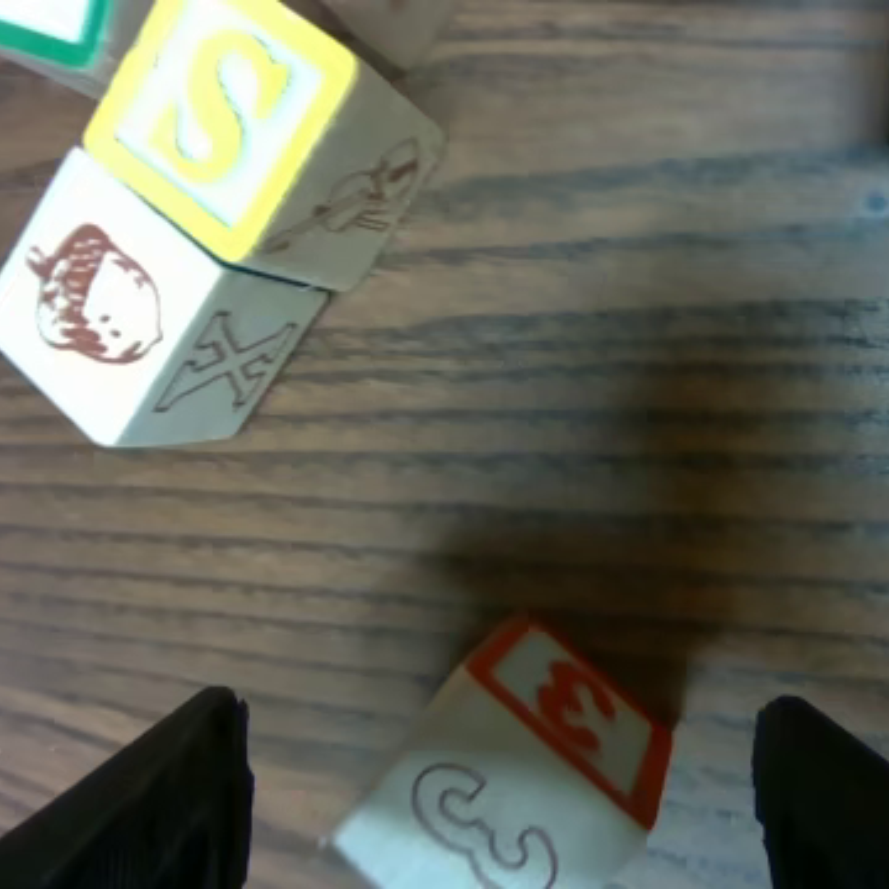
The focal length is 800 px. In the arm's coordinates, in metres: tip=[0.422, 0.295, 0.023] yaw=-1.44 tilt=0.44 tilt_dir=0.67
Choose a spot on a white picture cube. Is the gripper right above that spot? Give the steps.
White picture cube: at (151, 334)
Where the gripper would land: (529, 718)
Gap right in the picture ~ -0.051 m
Gap up in the picture ~ 0.048 m
Picture right, in the arm's axes = (cos(yaw), sin(yaw)) = (cos(-1.44), sin(-1.44)) = (0.130, -0.991)
Picture up, in the arm's axes = (-sin(yaw), cos(yaw)) = (0.991, 0.130)
Move = gap right * picture right + gap up * picture up = -0.051 * (0.130, -0.991) + 0.048 * (0.991, 0.130) = (0.041, 0.057) m
Goal = tip + move = (0.422, 0.295) + (0.041, 0.057) = (0.463, 0.352) m
Distance to move = sqrt(0.041**2 + 0.057**2) = 0.070 m
Lined up (within 0.02 m)? 0.070 >= 0.02, so no
